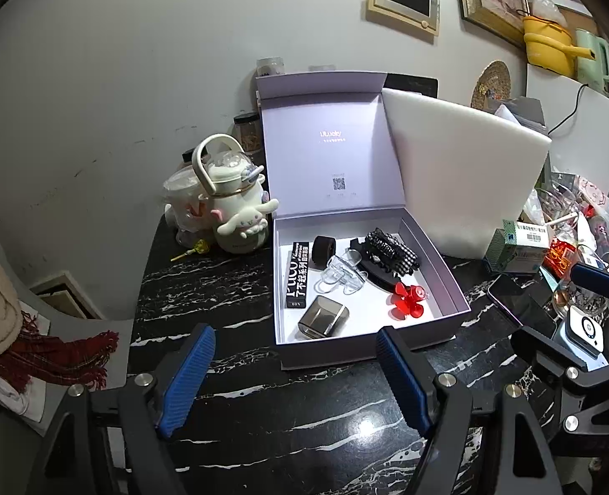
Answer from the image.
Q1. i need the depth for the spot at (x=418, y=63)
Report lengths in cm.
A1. 52.5 cm

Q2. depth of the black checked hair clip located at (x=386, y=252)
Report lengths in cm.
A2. 35.6 cm

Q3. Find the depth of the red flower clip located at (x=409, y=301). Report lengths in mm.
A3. 312 mm

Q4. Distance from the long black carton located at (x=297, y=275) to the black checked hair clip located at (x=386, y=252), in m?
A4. 0.131 m

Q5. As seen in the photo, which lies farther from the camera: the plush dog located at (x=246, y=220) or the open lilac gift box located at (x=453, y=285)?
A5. The plush dog

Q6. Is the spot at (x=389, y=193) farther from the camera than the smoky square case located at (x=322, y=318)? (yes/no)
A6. Yes

